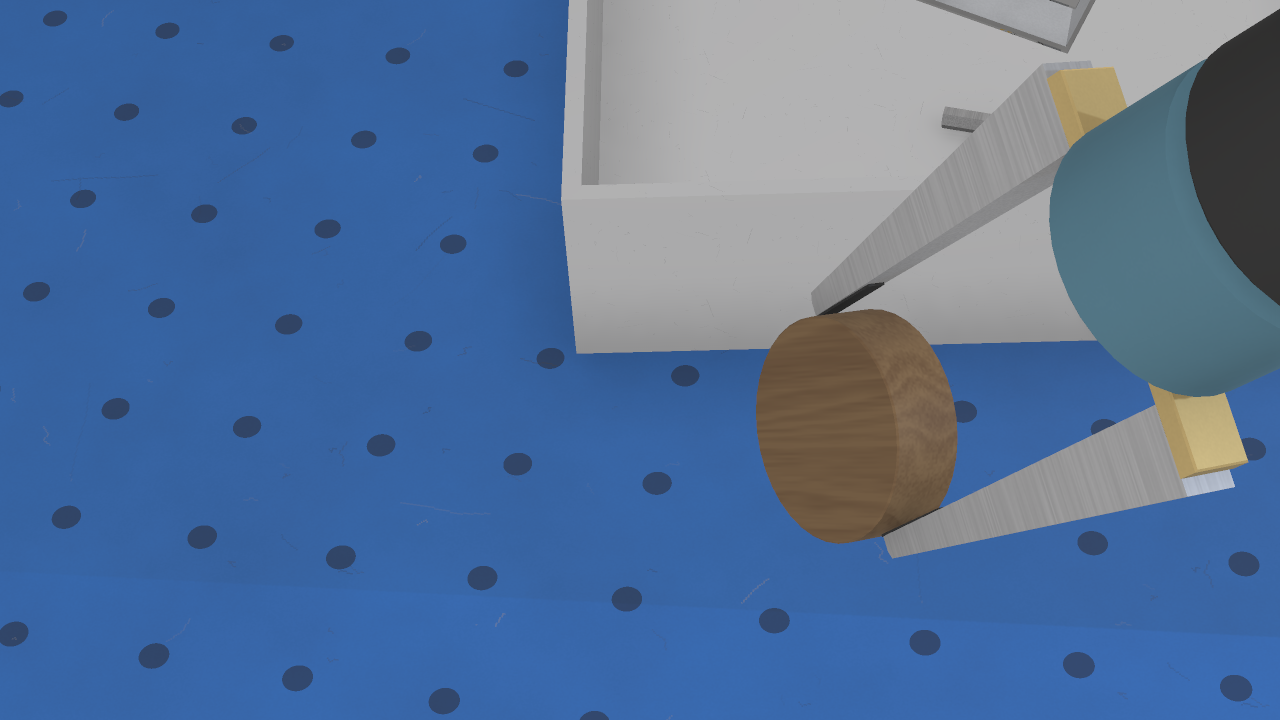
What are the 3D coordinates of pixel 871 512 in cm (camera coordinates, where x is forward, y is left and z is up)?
(64.9, -6.1, -4.0)

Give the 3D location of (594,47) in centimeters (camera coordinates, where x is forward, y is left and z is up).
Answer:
(89.0, 1.7, 11.3)

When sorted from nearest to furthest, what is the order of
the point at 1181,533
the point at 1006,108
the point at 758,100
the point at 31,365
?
1. the point at 1006,108
2. the point at 1181,533
3. the point at 31,365
4. the point at 758,100

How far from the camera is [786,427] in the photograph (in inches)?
26.60

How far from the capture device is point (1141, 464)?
0.569 metres

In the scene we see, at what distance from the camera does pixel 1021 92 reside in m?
0.588

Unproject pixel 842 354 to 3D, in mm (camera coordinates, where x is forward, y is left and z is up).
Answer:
(652, -54, 1)

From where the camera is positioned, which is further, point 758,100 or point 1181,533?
point 758,100

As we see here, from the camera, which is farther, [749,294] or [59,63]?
[59,63]

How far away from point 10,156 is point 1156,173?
53.3cm

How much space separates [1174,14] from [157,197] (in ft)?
1.285

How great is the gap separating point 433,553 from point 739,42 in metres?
0.260

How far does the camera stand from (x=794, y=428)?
2.207 ft

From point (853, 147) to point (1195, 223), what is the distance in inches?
15.42

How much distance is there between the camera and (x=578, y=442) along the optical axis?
818mm

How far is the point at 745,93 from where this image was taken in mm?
922

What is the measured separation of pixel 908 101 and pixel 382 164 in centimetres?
19.7

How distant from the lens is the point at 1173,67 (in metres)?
0.920

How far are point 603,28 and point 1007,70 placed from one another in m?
0.156

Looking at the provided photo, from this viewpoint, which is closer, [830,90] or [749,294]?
[749,294]

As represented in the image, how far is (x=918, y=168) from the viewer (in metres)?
0.891

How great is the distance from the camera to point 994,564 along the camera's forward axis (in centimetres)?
77.7

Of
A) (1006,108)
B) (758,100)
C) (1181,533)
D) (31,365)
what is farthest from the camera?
(758,100)
